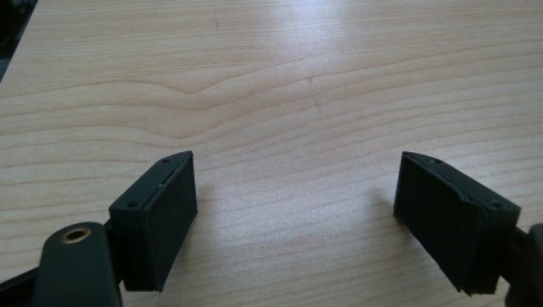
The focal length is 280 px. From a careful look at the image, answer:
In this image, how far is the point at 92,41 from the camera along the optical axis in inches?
5.86

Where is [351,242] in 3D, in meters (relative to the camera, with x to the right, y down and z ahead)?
(0.028, 0.031, 0.098)

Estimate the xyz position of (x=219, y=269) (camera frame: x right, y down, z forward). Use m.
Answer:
(-0.018, 0.039, 0.094)

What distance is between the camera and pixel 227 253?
9.6 cm

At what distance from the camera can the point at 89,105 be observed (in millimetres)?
128

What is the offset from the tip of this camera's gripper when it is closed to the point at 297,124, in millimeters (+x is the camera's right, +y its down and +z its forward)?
(2, -20, 9)

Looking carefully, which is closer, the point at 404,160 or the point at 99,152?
the point at 404,160

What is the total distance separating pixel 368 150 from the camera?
0.12m

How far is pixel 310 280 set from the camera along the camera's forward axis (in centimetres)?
9.2

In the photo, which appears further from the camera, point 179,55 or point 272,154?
point 179,55

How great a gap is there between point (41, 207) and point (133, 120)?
0.156 feet

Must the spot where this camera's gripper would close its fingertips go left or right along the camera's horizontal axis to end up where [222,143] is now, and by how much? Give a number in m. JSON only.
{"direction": "left", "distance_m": 0.030}

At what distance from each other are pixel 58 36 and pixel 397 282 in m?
0.20

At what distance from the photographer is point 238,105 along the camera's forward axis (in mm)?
128

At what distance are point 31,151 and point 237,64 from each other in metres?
0.10

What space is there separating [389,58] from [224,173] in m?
0.10

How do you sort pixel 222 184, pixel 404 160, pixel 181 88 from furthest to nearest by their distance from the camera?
pixel 181 88
pixel 222 184
pixel 404 160

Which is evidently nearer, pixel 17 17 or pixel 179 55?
pixel 179 55

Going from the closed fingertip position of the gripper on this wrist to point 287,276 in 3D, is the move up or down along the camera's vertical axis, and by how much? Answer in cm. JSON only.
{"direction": "down", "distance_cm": 3.4}

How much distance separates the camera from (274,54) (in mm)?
143

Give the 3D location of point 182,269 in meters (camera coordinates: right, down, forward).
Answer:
(-0.030, 0.039, 0.094)

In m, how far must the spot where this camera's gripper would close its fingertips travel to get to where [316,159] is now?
0.01

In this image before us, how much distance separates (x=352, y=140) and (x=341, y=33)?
0.222 ft

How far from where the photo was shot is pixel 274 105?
5.02 inches

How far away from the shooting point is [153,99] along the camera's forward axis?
129 mm

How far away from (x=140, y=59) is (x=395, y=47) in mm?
133

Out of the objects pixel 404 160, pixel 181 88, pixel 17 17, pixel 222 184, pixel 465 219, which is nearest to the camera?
pixel 465 219
